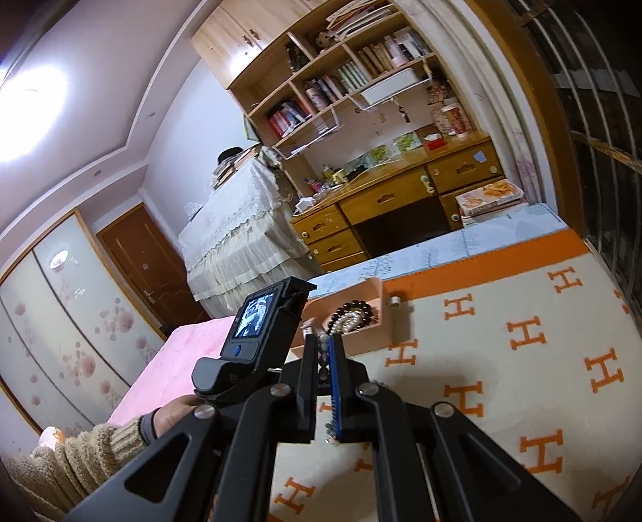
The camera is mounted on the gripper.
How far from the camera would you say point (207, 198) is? 2.24 metres.
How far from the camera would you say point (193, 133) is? 1.88 metres.
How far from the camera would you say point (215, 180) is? 1.77 metres.
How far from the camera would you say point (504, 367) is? 0.20 metres.
